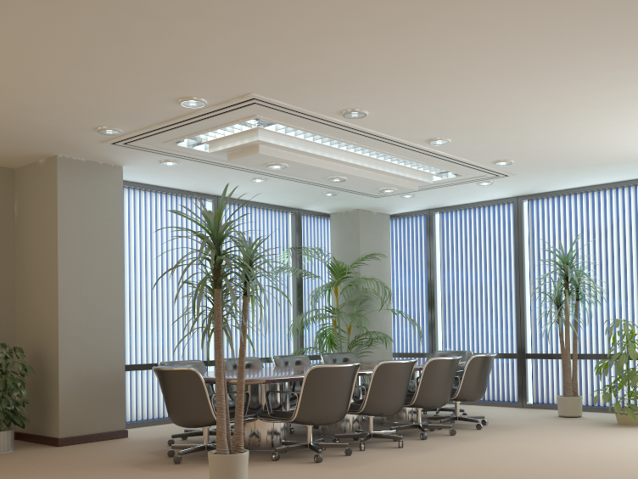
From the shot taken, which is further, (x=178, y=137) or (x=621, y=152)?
(x=621, y=152)

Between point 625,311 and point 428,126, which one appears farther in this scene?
point 625,311

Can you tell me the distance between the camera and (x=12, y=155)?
26.4ft

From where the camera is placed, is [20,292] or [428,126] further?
[20,292]

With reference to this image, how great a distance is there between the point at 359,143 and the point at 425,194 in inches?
121

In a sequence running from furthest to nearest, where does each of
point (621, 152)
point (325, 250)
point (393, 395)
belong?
point (325, 250) → point (621, 152) → point (393, 395)

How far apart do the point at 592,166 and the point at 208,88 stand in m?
5.08

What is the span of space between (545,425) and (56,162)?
6.18 metres

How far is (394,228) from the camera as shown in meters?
12.4

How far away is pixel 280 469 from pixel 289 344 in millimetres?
5264

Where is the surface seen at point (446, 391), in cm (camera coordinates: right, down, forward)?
(135, 161, 779)

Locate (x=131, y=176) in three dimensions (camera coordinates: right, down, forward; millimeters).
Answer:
(-2247, -746, 9120)

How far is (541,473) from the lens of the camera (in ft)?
18.6

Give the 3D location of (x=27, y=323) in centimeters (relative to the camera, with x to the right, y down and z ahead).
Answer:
(-320, 92, 824)

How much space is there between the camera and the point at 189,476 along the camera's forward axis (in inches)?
232

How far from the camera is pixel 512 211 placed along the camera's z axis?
36.0ft

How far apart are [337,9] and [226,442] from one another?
2677 mm

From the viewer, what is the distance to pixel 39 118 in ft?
22.0

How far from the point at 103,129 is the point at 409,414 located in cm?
471

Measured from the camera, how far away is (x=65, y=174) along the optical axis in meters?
8.06

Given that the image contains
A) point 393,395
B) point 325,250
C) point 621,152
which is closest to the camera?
point 393,395

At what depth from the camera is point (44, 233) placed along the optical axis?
8.10 m

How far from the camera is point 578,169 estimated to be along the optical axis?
9.08 meters
